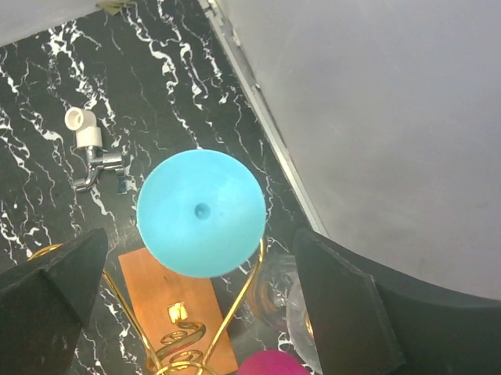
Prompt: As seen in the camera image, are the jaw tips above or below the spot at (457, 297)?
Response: above

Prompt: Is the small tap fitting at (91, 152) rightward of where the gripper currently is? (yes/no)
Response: no

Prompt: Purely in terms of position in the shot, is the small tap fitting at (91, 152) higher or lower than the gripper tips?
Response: higher

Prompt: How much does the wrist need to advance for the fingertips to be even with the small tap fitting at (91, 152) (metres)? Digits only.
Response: 0.297

